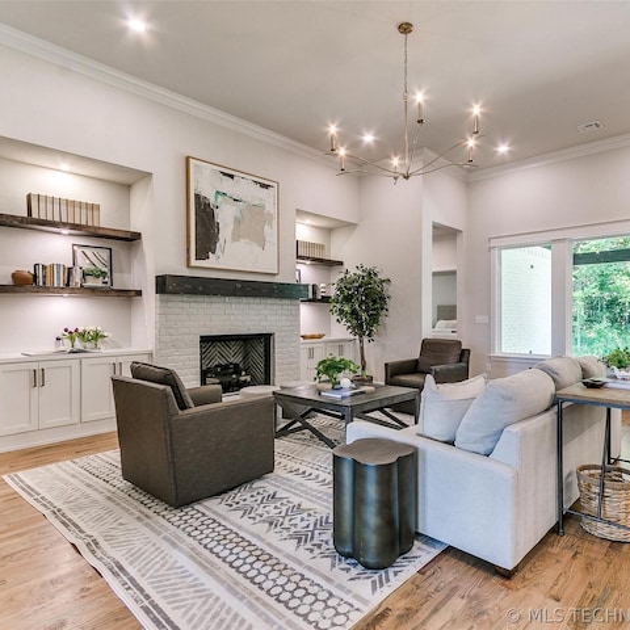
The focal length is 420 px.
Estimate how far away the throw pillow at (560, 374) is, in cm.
264.3
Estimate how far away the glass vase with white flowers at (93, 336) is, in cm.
441.4
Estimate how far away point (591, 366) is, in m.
3.021
